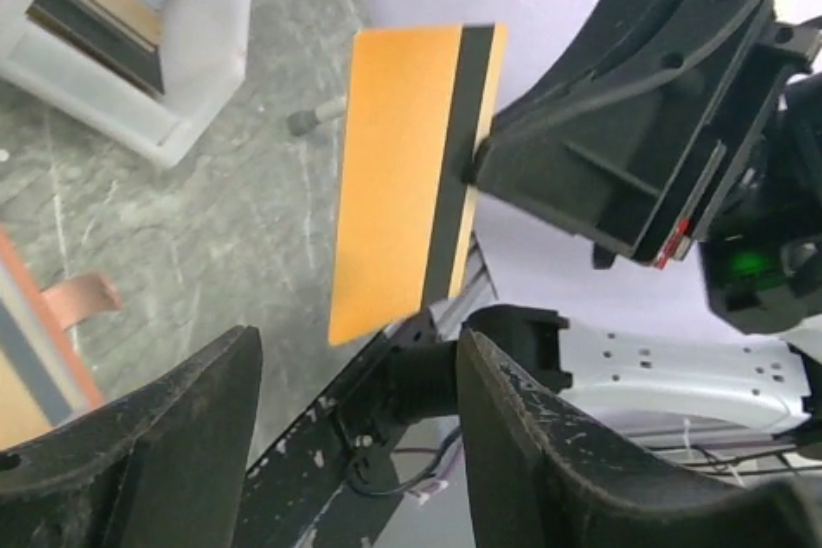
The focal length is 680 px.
How far do I need to slide sideways to line up with the white tray near 205,14?
For the white tray near 205,14: 11.2 cm to the left.

what's the forward distance to the orange card near 404,187 from the fingertips along the approach axis
Still 5.1 cm.

Forward distance along the approach axis, fingertips to the white tray near 205,14?
Approximately 28.9 cm.

What's the horizontal offset of the orange card near 404,187 from the tool tip in this view?
Estimate: 0.3 cm to the right.

